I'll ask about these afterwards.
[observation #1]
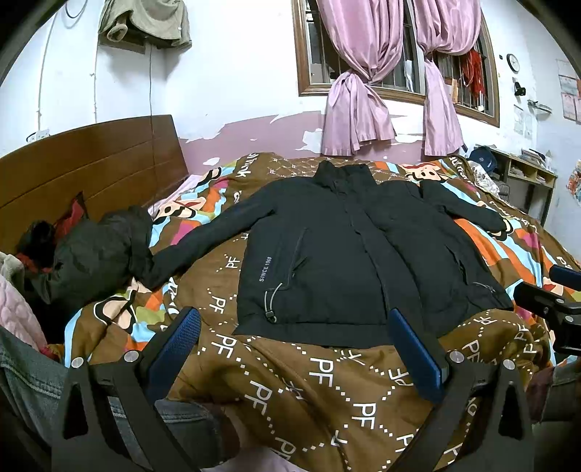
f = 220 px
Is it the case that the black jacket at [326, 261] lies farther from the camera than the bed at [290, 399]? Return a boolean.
true

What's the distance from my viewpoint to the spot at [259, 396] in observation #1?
14.6 cm

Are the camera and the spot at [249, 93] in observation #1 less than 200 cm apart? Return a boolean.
true

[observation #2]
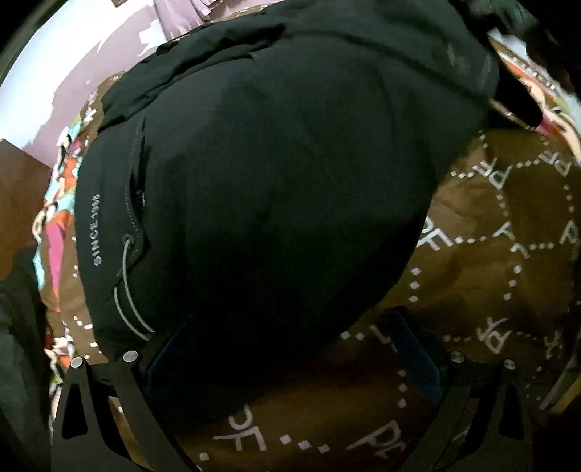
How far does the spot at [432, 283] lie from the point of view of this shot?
11.8 cm

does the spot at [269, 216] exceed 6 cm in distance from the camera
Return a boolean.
true

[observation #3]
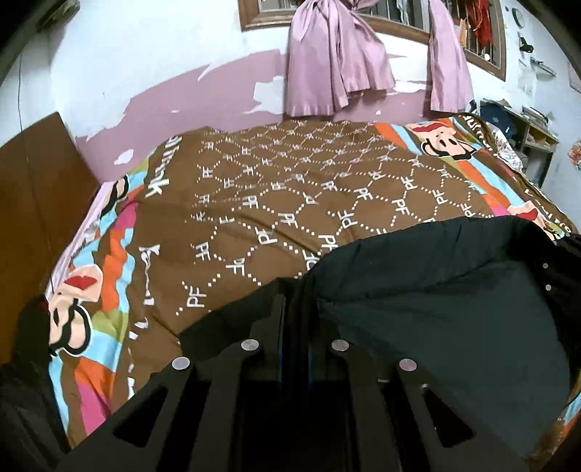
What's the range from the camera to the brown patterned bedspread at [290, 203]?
37.4 cm

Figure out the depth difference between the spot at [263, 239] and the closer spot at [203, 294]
5.1 cm

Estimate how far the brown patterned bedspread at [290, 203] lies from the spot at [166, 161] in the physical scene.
43.4 cm

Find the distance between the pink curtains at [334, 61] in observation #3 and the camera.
59.8 cm

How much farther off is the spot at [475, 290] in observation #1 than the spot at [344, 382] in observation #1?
11.3 cm

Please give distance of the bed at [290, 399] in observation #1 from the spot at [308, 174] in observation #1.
100.7 cm

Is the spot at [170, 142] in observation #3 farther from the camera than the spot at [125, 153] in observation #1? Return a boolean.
false

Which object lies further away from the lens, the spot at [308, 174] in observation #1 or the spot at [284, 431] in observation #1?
the spot at [308, 174] in observation #1

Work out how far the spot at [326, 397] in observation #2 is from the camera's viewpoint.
9.2 cm

